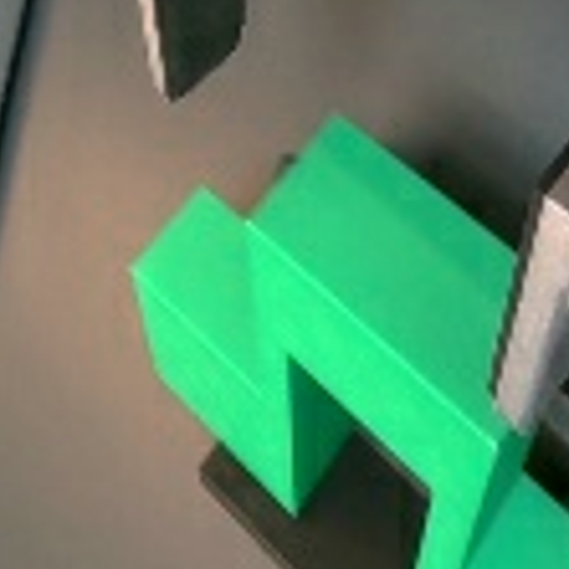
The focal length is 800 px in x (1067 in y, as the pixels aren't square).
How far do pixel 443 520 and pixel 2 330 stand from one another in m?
0.240

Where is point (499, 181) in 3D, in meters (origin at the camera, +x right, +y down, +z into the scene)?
(0.062, -0.022, 0.231)

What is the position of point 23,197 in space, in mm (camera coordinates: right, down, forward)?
(-108, -27, 335)

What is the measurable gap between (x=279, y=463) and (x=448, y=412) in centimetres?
8.8

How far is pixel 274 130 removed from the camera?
10.61 inches

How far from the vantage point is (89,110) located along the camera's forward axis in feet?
1.020

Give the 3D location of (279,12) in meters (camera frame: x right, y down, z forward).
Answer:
(-0.001, -0.066, 0.264)

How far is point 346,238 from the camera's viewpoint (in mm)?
161

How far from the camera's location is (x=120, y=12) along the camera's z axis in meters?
0.299

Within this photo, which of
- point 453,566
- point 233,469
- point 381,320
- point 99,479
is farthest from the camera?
point 99,479

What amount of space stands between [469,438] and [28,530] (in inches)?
10.35

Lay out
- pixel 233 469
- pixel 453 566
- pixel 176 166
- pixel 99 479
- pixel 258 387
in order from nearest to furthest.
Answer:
pixel 453 566
pixel 258 387
pixel 233 469
pixel 176 166
pixel 99 479

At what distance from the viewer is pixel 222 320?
0.220 metres

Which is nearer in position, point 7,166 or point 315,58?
point 315,58

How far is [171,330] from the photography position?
0.231 metres

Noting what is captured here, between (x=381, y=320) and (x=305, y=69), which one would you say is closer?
(x=381, y=320)

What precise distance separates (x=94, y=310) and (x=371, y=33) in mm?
140

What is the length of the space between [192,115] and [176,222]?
0.060 metres

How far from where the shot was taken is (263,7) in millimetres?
267

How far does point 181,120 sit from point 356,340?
149 mm

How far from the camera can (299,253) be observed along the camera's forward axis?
0.160m

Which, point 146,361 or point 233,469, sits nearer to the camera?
point 233,469

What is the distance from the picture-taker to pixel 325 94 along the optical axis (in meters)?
0.258
